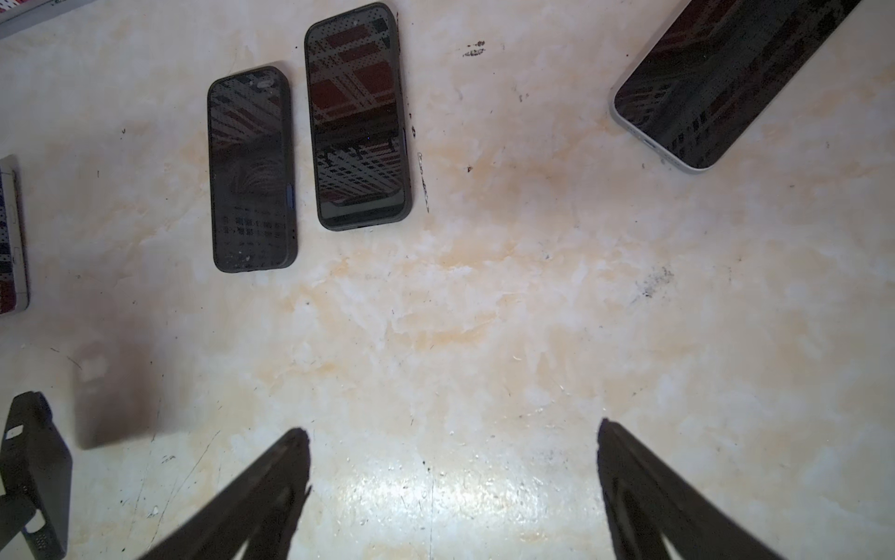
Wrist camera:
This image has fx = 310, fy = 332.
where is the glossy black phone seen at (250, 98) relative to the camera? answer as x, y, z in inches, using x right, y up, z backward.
(-6.4, 5.2, -9.9)

